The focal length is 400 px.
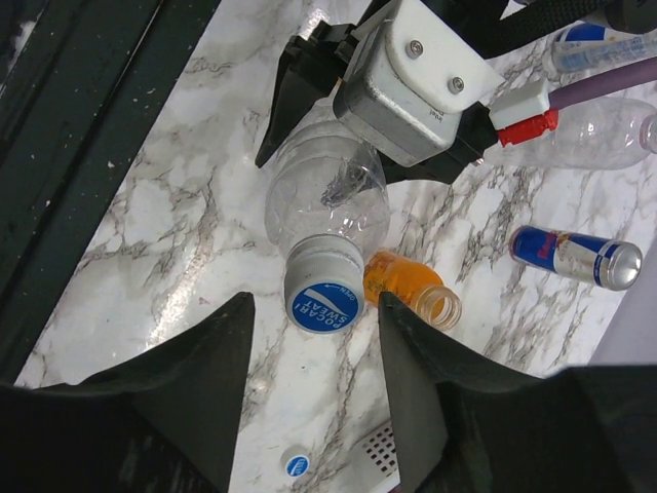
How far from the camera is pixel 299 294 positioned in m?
0.144

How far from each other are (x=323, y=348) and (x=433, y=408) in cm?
39.0

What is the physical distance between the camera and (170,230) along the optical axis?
36.1 centimetres

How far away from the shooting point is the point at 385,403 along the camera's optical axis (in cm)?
49.6

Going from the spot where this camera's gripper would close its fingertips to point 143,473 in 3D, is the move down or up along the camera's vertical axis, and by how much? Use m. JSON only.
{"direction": "down", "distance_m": 0.018}

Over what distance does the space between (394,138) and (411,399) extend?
0.093 m

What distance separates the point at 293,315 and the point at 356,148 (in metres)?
0.088

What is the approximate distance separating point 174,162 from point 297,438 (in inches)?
12.77

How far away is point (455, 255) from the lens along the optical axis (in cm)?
49.1

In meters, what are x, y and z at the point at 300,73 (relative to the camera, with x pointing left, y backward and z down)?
(0.014, -0.180, -0.079)

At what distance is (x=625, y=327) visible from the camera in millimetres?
629

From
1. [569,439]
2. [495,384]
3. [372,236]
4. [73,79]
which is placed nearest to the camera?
[569,439]

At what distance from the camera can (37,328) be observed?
33.8cm

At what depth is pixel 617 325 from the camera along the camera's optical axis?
63.9cm

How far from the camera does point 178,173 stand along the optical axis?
1.162 feet

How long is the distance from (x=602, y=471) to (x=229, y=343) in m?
0.095

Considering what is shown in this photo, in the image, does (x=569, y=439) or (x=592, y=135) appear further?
(x=592, y=135)

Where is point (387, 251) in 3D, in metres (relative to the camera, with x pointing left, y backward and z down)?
(-0.061, -0.442, 0.003)

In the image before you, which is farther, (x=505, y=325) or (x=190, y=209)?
(x=505, y=325)

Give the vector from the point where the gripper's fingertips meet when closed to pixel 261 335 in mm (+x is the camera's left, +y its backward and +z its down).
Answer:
(66, -266, 69)

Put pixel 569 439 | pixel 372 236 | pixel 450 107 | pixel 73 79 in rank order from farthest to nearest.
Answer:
pixel 73 79, pixel 372 236, pixel 450 107, pixel 569 439

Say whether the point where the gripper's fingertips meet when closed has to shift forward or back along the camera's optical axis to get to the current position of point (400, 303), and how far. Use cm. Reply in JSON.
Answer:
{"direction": "back", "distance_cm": 2.2}

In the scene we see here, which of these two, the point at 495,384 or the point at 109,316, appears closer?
the point at 495,384

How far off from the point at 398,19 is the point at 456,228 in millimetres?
378

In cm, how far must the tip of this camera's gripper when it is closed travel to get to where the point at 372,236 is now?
5.1

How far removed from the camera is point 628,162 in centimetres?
32.6

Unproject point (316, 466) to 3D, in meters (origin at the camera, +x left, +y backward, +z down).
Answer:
(0.017, -0.475, 0.259)
